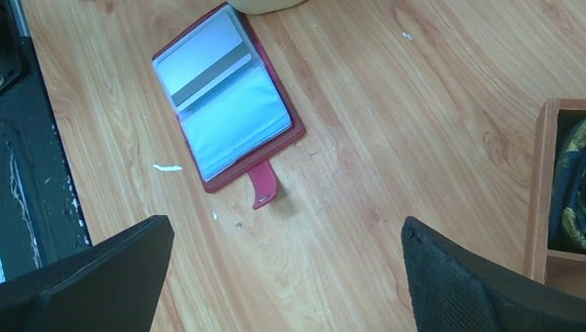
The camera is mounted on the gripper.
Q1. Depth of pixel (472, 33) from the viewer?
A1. 12.5 inches

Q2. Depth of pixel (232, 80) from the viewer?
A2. 14.7 inches

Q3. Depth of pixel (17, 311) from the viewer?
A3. 2.8 inches

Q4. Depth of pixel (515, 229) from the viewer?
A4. 11.1 inches

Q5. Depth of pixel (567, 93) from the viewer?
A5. 11.2 inches

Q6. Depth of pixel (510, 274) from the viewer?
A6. 3.6 inches

